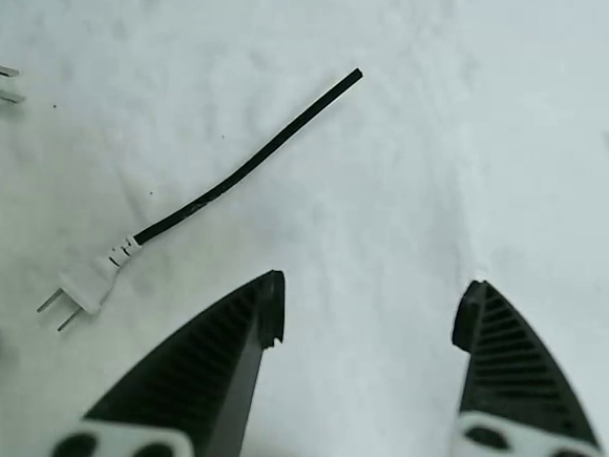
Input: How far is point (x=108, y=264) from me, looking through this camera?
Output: Point (x=108, y=264) lies at roughly 0.222 metres from the camera.
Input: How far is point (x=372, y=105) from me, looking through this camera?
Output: Point (x=372, y=105) lies at roughly 0.212 metres from the camera.
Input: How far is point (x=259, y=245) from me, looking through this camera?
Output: Point (x=259, y=245) lies at roughly 0.217 metres from the camera.
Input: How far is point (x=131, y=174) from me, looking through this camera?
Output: Point (x=131, y=174) lies at roughly 0.222 metres from the camera.
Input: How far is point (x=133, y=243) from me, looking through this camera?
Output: Point (x=133, y=243) lies at roughly 0.220 metres from the camera.
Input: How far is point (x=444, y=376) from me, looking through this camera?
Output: Point (x=444, y=376) lies at roughly 0.211 metres from the camera.
